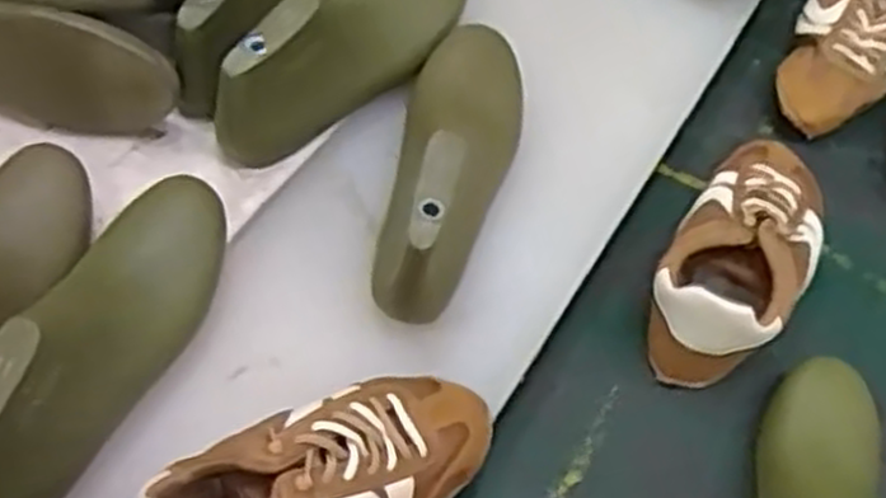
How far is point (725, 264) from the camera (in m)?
0.749
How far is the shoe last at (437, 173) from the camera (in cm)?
71.9
